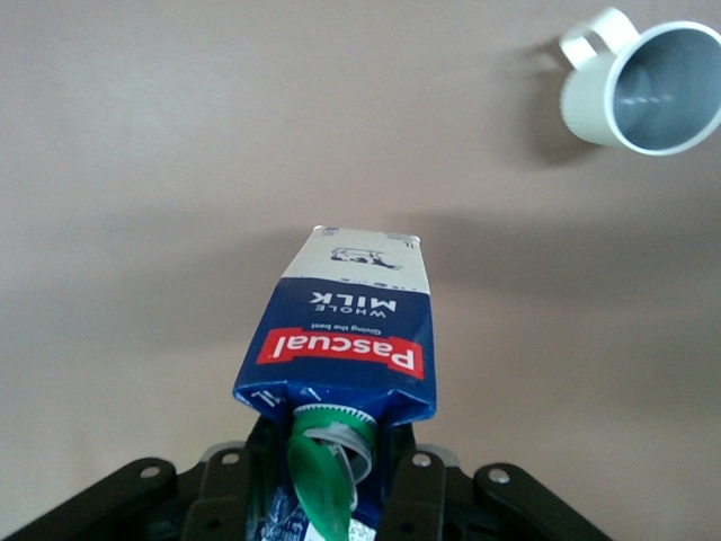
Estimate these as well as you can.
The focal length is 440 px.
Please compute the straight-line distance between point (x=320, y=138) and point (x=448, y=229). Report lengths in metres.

The distance is about 0.151 metres.

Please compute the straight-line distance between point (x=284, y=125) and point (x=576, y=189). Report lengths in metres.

The distance is about 0.280 metres.

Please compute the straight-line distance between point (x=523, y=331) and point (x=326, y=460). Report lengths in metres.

The distance is about 0.380 metres.

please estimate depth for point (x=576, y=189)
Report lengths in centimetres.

Close to 40.8 centimetres.

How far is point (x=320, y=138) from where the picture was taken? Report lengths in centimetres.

About 41.0 centimetres.

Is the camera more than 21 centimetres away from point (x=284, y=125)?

Yes

